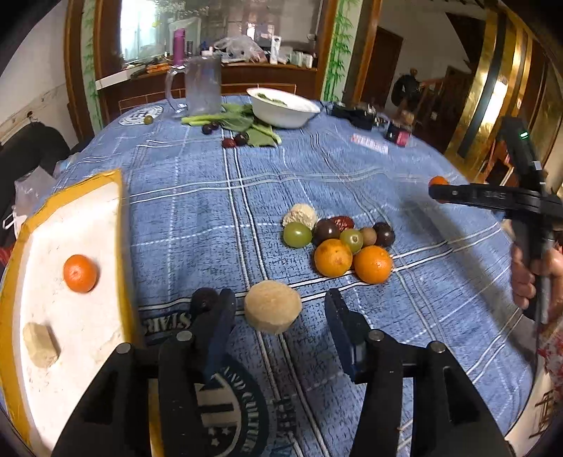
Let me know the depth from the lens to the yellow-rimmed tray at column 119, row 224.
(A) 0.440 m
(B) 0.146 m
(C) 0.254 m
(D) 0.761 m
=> (B) 0.146 m
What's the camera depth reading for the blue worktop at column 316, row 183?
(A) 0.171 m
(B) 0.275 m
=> (B) 0.275 m
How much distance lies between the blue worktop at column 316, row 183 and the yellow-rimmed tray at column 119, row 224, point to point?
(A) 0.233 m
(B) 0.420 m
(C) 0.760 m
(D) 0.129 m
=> (A) 0.233 m
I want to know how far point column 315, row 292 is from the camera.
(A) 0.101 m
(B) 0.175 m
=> (B) 0.175 m
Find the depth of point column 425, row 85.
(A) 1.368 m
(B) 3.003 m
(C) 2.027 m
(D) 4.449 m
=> (C) 2.027 m
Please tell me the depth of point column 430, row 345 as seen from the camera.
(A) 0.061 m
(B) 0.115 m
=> (A) 0.061 m
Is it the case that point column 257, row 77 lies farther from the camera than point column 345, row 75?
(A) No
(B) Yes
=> (A) No
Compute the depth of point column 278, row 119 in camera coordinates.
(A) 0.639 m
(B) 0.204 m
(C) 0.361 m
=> (C) 0.361 m
